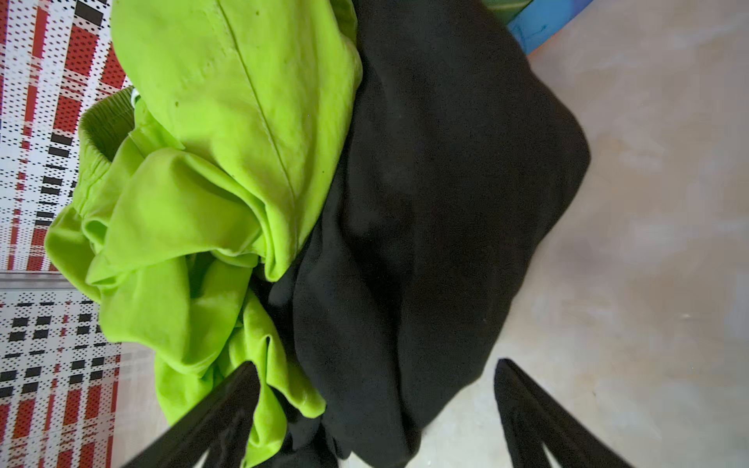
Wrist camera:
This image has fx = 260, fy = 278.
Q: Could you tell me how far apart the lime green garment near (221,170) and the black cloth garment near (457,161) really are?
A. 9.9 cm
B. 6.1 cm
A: A
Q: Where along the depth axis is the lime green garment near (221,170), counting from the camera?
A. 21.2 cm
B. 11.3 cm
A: B
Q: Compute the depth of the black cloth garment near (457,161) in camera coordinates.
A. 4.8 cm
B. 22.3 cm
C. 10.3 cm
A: C
